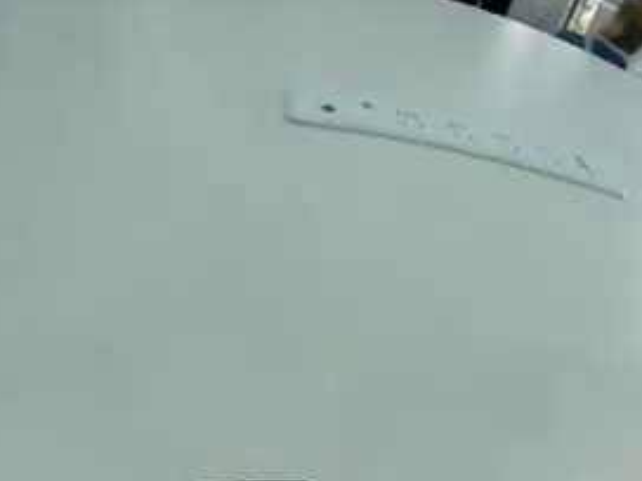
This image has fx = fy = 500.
Relative to the camera, the spot at (218, 53) is deeper than the spot at (324, 378) by 21.7 centimeters.
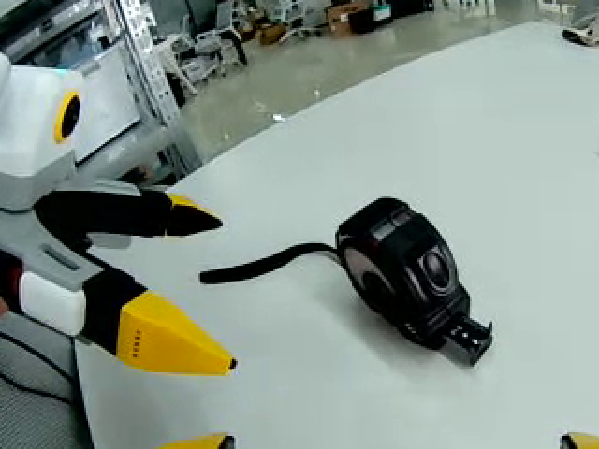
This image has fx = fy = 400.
Relative to the camera, the spot at (343, 257) is deeper than the spot at (412, 266) by 5.4 centimeters.
